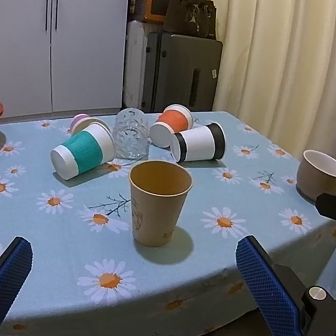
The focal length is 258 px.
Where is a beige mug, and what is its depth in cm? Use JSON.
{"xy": [321, 176], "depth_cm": 35.8}
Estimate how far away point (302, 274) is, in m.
0.42
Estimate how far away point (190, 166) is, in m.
0.47
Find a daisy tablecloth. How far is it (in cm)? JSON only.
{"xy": [34, 222], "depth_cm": 31.8}
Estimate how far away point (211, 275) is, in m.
0.27
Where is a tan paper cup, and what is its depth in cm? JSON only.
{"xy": [159, 201], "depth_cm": 25.5}
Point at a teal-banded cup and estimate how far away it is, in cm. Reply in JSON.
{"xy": [82, 155], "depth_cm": 39.0}
